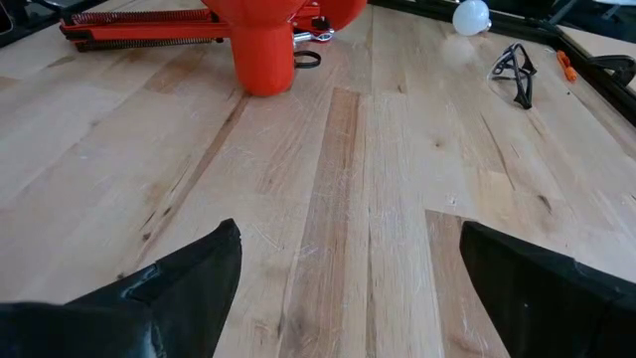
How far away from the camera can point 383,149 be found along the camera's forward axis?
0.958ft

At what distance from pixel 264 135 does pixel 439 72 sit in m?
0.285

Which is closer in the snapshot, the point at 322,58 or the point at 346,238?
the point at 346,238

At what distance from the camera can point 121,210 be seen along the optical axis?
0.202 metres

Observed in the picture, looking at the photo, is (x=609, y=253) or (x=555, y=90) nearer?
(x=609, y=253)

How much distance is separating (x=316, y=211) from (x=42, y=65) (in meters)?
0.296

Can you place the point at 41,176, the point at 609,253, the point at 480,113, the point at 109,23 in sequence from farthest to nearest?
1. the point at 480,113
2. the point at 109,23
3. the point at 609,253
4. the point at 41,176

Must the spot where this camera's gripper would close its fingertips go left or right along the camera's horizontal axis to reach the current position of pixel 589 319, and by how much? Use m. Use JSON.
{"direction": "right", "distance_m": 0.040}

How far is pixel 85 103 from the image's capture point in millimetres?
269

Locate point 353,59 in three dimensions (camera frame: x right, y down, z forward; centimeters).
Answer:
(4.0, -15.8, 41.9)

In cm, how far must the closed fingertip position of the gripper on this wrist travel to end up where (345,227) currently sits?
11.4

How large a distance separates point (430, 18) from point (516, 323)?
0.656 metres

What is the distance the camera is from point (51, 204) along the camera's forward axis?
0.196 meters

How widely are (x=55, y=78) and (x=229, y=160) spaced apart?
189mm

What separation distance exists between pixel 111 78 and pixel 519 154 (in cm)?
40.6

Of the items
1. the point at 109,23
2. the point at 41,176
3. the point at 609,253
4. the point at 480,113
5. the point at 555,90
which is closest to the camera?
the point at 41,176

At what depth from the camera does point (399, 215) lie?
239 millimetres

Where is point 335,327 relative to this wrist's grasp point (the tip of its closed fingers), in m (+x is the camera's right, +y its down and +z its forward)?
(-0.004, 0.061, 0.064)

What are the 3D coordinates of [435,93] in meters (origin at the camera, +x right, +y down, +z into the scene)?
(0.137, -0.105, 0.389)

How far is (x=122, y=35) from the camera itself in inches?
12.25

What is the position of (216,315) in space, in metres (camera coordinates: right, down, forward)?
(-0.028, 0.036, 0.085)

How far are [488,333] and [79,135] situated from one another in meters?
0.312

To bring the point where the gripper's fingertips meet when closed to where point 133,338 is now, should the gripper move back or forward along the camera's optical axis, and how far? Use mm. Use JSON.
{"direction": "back", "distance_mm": 55}

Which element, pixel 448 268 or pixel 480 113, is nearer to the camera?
pixel 448 268

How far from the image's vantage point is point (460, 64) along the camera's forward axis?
1.555ft

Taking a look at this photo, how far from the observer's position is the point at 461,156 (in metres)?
0.305

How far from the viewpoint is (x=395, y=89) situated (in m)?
0.378
